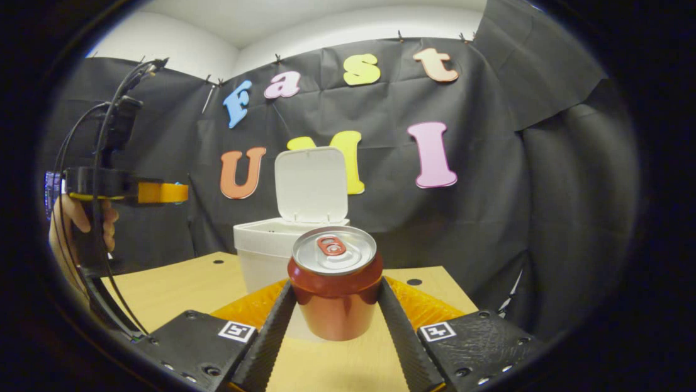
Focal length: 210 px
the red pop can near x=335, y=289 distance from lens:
10.3 cm.
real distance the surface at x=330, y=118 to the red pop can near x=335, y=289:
88.9 cm.
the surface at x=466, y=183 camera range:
67.9 cm.
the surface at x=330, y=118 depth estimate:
85.7 cm.
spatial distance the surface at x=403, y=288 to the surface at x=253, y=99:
128.0 cm.
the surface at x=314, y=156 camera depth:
47.1 cm.
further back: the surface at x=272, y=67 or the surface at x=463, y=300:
The surface at x=272, y=67.
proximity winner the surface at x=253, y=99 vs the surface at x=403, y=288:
The surface at x=403, y=288.
